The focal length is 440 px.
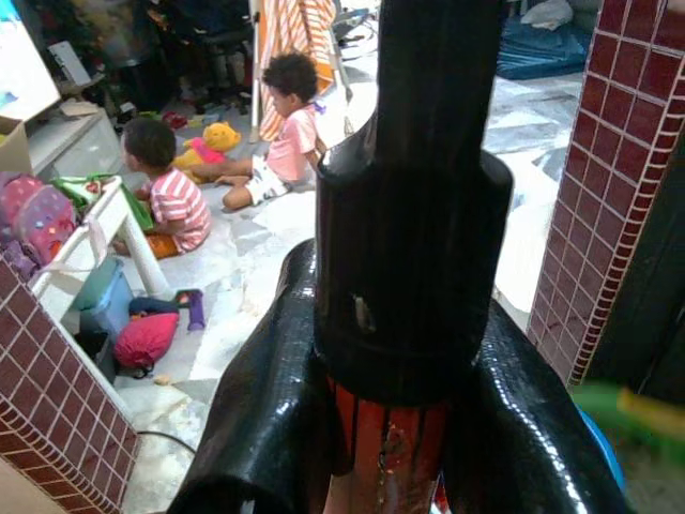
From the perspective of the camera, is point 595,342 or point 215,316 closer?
point 595,342

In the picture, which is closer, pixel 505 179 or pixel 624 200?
pixel 505 179

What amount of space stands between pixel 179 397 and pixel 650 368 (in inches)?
37.70

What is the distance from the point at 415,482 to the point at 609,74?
2.056ft

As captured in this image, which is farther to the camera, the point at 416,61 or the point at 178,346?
the point at 178,346

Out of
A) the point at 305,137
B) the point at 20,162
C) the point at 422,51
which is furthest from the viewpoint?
the point at 305,137

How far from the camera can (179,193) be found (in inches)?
54.73

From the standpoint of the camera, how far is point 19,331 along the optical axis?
655 millimetres

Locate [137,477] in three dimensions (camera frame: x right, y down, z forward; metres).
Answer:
(-0.426, 0.446, 0.888)

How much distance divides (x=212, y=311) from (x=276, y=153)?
689 millimetres

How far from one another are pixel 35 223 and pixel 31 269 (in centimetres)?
8.8

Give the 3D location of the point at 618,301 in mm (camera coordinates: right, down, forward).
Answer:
(388, 61, 623)

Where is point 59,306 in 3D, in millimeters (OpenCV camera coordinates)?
(-544, 92, 824)

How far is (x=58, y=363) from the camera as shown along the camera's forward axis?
0.733m

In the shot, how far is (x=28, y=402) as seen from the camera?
65.2cm

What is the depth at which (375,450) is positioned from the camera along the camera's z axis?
2.55 inches

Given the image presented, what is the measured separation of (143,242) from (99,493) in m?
0.619

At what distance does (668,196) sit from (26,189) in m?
1.058

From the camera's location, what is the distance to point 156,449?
93.3cm

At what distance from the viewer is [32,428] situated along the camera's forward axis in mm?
652

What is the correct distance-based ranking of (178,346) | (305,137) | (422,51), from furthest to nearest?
(305,137) → (178,346) → (422,51)

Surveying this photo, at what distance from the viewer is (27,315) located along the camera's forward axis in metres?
0.678

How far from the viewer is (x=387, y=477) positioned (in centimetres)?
6.8
